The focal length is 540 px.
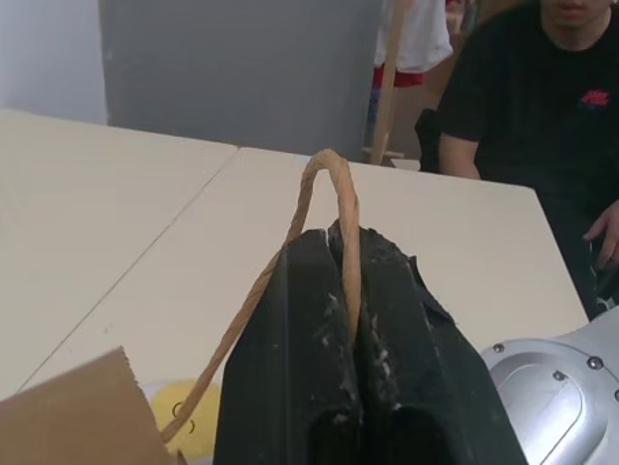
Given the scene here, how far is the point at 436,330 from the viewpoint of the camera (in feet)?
0.231

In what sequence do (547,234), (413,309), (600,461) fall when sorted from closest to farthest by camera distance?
(413,309)
(600,461)
(547,234)

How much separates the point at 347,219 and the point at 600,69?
1043 mm

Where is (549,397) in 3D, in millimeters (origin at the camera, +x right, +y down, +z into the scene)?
(85, 58, 197)

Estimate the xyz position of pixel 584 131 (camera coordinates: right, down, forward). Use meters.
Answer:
(0.500, -0.184, 0.988)

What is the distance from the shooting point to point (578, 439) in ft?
0.613

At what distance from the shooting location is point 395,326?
6.6cm

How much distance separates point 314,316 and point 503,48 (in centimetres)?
104.0

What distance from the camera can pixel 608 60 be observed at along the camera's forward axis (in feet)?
3.093

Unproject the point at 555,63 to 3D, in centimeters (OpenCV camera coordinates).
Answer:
(43.6, -30.0, 95.4)

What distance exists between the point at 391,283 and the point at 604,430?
16.0 cm

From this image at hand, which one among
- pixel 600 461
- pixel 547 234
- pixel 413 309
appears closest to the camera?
pixel 413 309

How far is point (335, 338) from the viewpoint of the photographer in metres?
0.064

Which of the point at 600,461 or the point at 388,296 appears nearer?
the point at 388,296

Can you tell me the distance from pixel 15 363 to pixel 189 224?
0.216 metres

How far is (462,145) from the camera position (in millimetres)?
1064

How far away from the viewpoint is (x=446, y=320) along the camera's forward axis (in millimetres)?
72

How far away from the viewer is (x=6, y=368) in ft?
1.132

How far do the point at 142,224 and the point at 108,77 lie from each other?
0.619m

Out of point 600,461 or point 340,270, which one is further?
point 600,461

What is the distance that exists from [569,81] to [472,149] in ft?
0.682

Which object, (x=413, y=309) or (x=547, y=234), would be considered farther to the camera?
(x=547, y=234)

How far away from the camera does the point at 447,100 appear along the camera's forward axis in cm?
106.5
